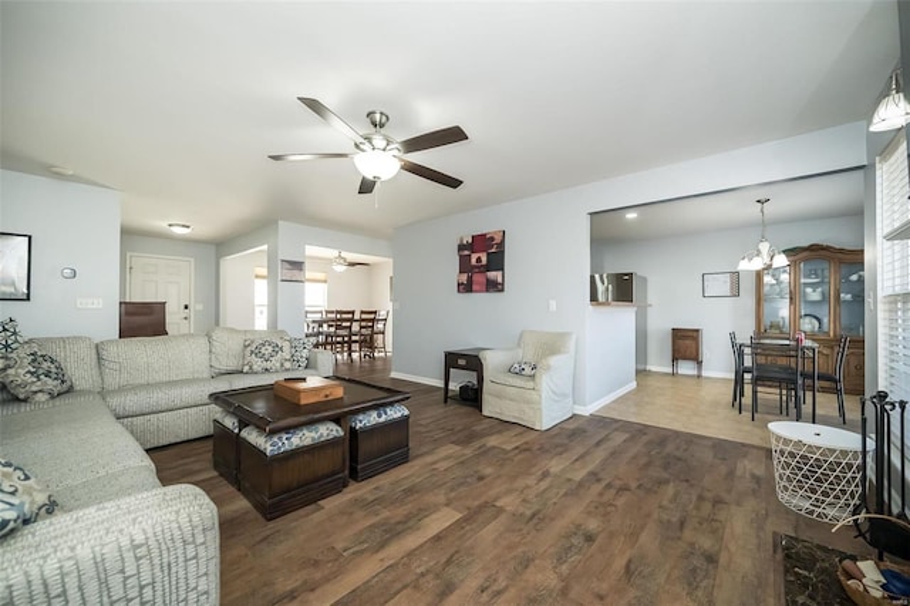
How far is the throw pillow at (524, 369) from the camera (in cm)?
376.2
